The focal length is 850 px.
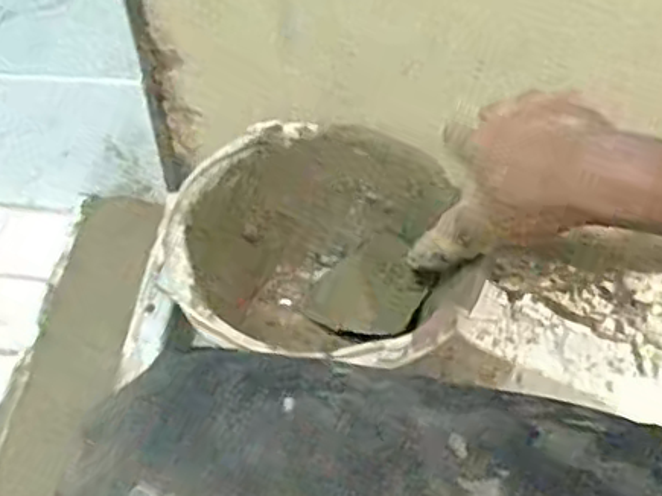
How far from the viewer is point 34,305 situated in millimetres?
825

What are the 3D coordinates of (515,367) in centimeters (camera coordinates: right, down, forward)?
(17.8, 11.6, 82.6)

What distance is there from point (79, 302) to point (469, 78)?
1.299 ft

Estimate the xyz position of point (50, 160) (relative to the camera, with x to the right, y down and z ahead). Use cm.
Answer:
(-27.0, -8.4, 82.2)

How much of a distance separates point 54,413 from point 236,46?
0.349m

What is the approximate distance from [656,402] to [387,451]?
59.8 cm

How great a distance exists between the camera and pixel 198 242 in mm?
735

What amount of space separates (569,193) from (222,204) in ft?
1.108

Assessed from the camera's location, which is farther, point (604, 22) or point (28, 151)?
point (28, 151)

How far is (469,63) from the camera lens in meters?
0.700

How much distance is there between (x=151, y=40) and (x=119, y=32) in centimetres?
2.6

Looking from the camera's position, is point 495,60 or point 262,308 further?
point 262,308

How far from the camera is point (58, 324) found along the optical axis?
2.489 feet

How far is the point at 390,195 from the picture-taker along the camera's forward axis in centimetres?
77.6

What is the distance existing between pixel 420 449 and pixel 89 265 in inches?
21.73

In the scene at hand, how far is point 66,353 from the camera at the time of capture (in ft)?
2.474

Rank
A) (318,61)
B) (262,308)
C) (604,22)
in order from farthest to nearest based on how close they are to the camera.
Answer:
(262,308), (318,61), (604,22)

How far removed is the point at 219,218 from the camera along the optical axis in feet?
2.429

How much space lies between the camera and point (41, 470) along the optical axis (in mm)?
704

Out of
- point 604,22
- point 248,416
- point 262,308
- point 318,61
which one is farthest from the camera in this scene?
point 262,308

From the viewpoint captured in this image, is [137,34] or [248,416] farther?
[137,34]

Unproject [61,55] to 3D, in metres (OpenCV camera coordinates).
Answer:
(-0.229, -0.164, 0.726)

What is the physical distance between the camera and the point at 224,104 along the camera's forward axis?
2.526 ft
